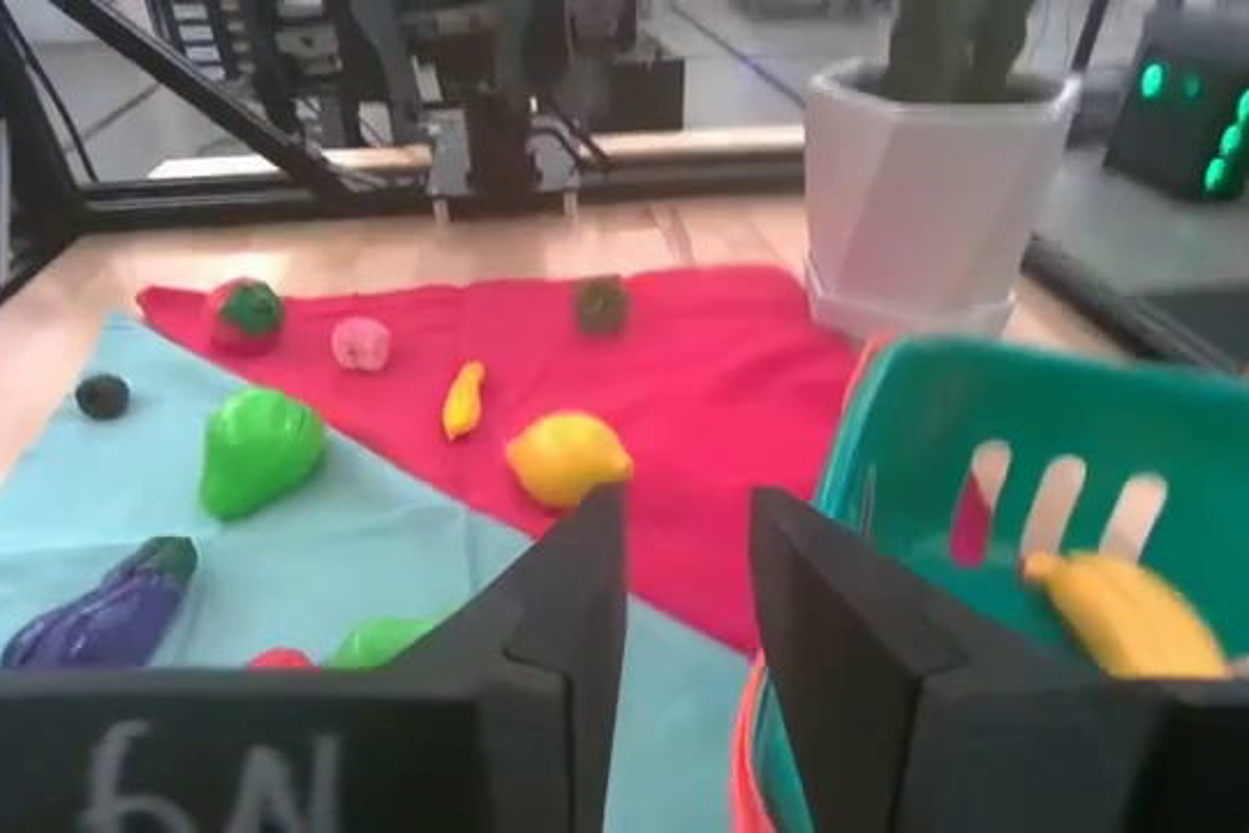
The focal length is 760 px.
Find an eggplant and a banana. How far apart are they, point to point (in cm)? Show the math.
Eggplant: at (100, 632), depth ≈ 25.4 cm
Banana: at (1134, 621), depth ≈ 24.9 cm
Offset in the image plane ≈ 34.9 cm
Depth offset = 25.4 - 24.9 = 0.5 cm
Distance = sqrt(offset in the image plane^2 + depth offset^2) = sqrt(34.9^2 + 0.5^2) = 34.9 cm
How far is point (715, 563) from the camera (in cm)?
31.3
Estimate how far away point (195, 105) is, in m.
0.580
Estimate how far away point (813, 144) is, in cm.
43.8
